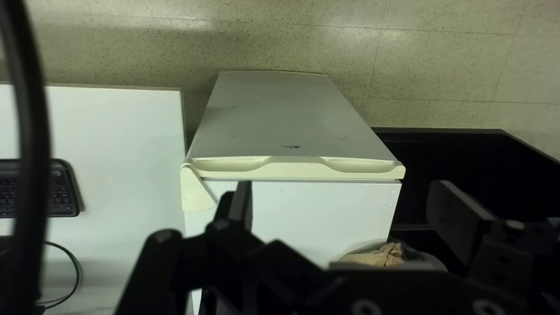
Farther one, pixel <492, 59> or pixel <65, 234>? -> pixel <492, 59>
I need the actual distance from pixel <492, 59> to pixel <190, 62>, not the on-screen one. Report lengths in m. Number only. -> 1.28
Pixel <474, 54> — depth, in m? Number only. -> 1.37
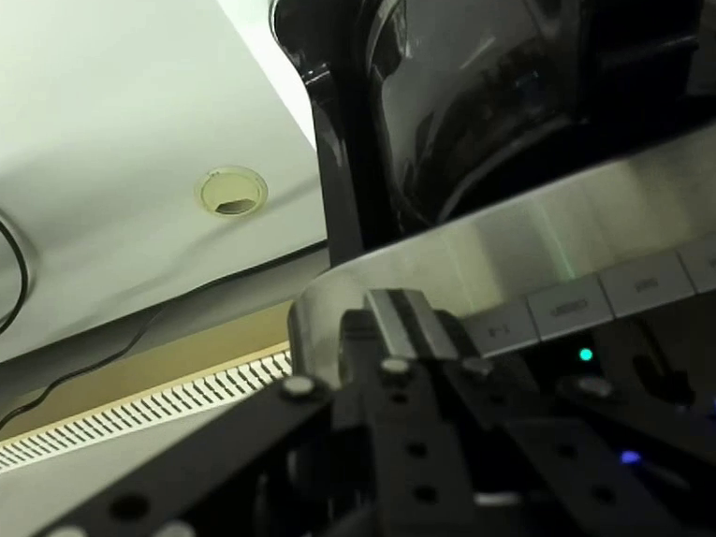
I need the actual distance from pixel <584, 305> to pixel <386, 474>, not the on-screen one. Report lengths in m. Number only. -> 0.10
Pixel <284, 356> — depth, in m? Number only. -> 0.67
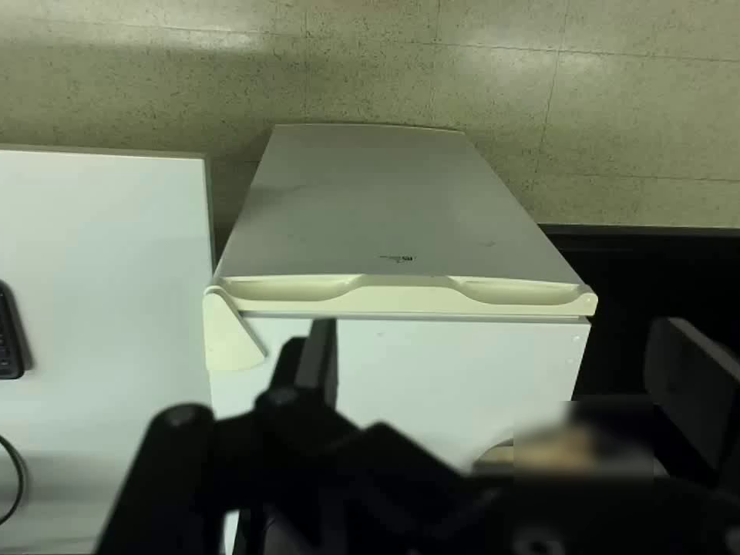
I need the actual distance from pixel <305, 103> to pixel <243, 444>, not the on-screen one. Report lengths in m. Number only. -> 1.31
Pixel <731, 40> — depth, in m? Number only. -> 1.29
